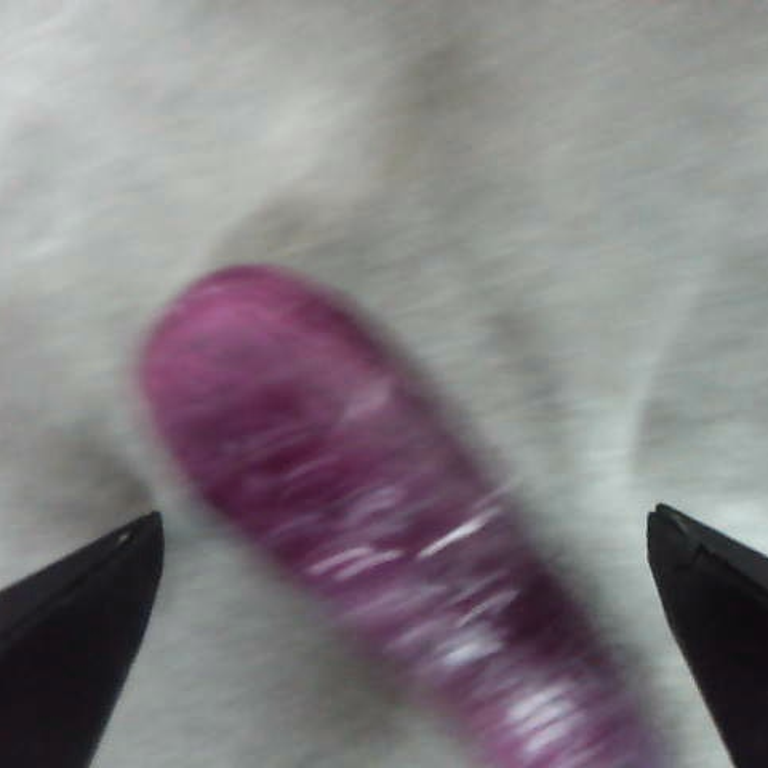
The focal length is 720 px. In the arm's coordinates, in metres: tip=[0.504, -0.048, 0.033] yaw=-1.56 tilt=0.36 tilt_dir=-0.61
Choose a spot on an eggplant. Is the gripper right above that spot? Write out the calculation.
Eggplant: at (380, 528)
Where the gripper would land: (406, 532)
Gap right in the picture ≈ -0.009 m
Gap up in the picture ≈ 0.007 m
Picture right, in the arm's axes = (cos(yaw), sin(yaw)) = (cos(-1.56), sin(-1.56)) = (0.011, -1.000)
Picture up, in the arm's axes = (-sin(yaw), cos(yaw)) = (1.000, 0.011)
Move = gap right * picture right + gap up * picture up = -0.009 * (0.011, -1.000) + 0.007 * (1.000, 0.011) = (0.007, 0.009) m
Target = tip + move = (0.504, -0.048) + (0.007, 0.009) = (0.511, -0.039) m
Length of the move = sqrt(0.007^2 + 0.009^2) = 0.011 m
Lined up (within 0.02 m)? 0.011 < 0.02, so yes
